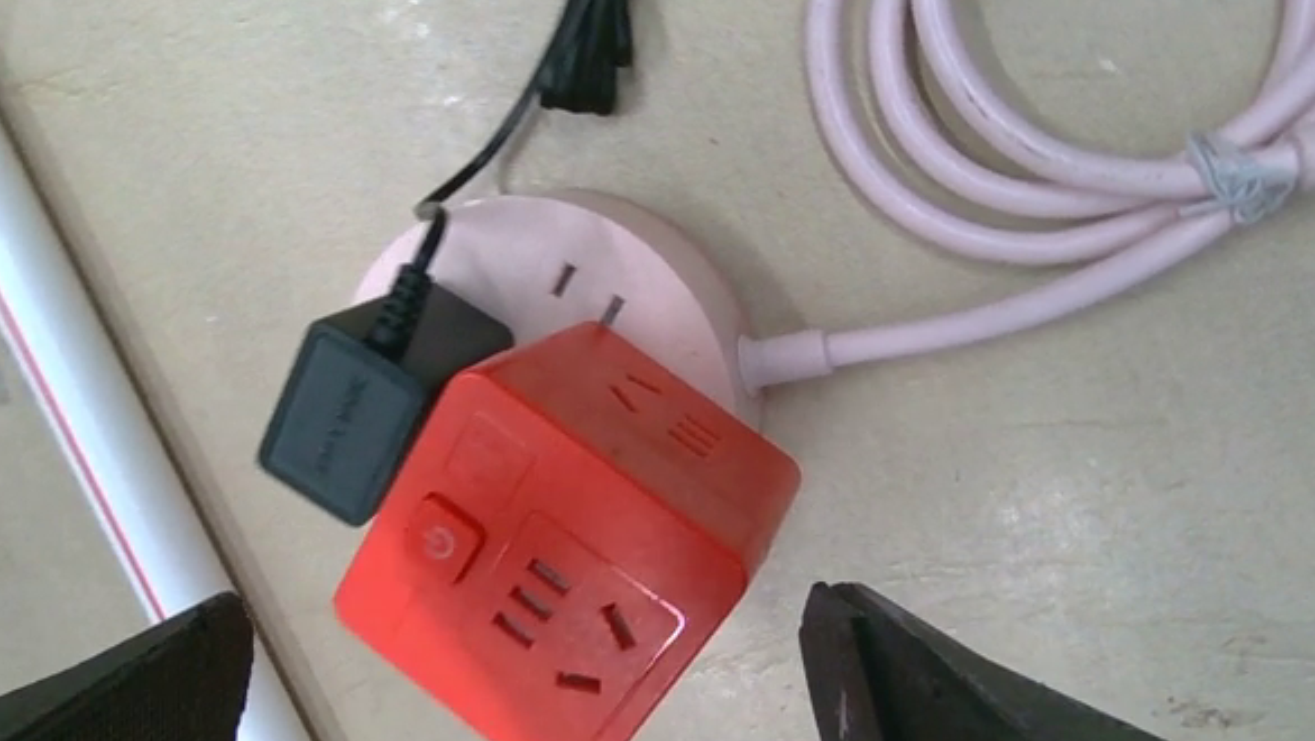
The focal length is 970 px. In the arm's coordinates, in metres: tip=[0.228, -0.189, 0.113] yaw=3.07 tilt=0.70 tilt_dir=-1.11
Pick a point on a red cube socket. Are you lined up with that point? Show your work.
Red cube socket: pixel (589, 499)
Where the gripper would land if lowered straight down: (571, 578)
Error right in the picture ≈ 0.003 m
Error up in the picture ≈ 0.014 m
Picture right, in the arm's axes = (cos(yaw), sin(yaw)) = (cos(3.07), sin(3.07)) = (-0.997, 0.072)
Picture up, in the arm's axes = (-sin(yaw), cos(yaw)) = (-0.072, -0.997)
Move = error right × picture right + error up × picture up = 0.003 × (-0.997, 0.072) + 0.014 × (-0.072, -0.997) = (-0.004, -0.014) m
Target = tip + move = (0.228, -0.189) + (-0.004, -0.014) = (0.224, -0.203) m
Length of the move = √((-0.004)² + (-0.014)²) = 0.015 m
Lined up (within 0.02 m)? 0.015 < 0.02, so yes
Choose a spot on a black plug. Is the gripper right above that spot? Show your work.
Black plug: pixel (384, 353)
Where the gripper would land if lowered straight down: (571, 578)
Error right in the picture ≈ -0.041 m
Error up in the picture ≈ 0.033 m
Picture right, in the arm's axes = (cos(yaw), sin(yaw)) = (cos(3.07), sin(3.07)) = (-0.997, 0.072)
Picture up, in the arm's axes = (-sin(yaw), cos(yaw)) = (-0.072, -0.997)
Move = error right × picture right + error up × picture up = -0.041 × (-0.997, 0.072) + 0.033 × (-0.072, -0.997) = (0.039, -0.036) m
Target = tip + move = (0.228, -0.189) + (0.039, -0.036) = (0.267, -0.225) m
Length of the move = √(0.039² + (-0.036)²) = 0.053 m
Lined up (within 0.02 m)? 0.053 ≥ 0.02, so no
